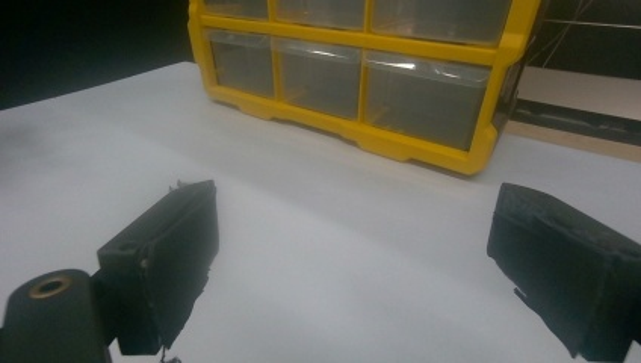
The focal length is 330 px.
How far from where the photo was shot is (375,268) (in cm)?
23.5

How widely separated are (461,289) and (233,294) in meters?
0.153

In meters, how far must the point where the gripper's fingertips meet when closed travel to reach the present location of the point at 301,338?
0.121

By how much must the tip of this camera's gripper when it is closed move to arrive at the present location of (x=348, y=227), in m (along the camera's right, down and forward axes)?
(0.014, 0.032, 0.157)

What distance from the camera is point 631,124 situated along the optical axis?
109.7 cm

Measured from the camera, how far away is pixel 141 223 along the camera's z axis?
0.070 metres

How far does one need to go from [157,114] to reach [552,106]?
4.392ft

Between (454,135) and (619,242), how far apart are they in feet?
0.884

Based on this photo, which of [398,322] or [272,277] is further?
[272,277]

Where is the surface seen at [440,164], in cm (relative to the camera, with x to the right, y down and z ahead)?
(11.9, -1.7, 32.3)

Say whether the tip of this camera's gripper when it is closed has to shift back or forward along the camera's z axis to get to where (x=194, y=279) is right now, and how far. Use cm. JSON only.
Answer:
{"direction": "back", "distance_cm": 3.4}

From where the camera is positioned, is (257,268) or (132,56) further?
(132,56)

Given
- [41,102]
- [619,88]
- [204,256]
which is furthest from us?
[619,88]

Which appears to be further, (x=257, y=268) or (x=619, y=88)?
(x=619, y=88)

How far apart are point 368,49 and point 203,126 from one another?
234mm

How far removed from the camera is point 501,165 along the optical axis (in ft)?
1.113

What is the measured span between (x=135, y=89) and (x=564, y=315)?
0.625 metres

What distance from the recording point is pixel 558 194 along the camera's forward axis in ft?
0.979

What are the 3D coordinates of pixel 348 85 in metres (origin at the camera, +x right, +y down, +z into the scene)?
(0.031, -0.104, 0.357)

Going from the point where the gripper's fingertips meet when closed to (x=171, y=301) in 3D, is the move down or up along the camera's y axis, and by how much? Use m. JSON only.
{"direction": "down", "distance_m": 0.019}

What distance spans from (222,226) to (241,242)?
0.027 meters

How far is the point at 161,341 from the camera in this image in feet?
0.219

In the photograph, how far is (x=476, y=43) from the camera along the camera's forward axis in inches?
10.49

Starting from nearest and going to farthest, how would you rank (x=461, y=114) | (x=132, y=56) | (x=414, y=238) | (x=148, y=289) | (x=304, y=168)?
(x=148, y=289), (x=414, y=238), (x=461, y=114), (x=304, y=168), (x=132, y=56)

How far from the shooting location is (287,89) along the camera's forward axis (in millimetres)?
409

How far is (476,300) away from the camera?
0.212 m

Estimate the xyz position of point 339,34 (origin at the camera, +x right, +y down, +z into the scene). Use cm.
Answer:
(1.9, -14.7, 32.8)
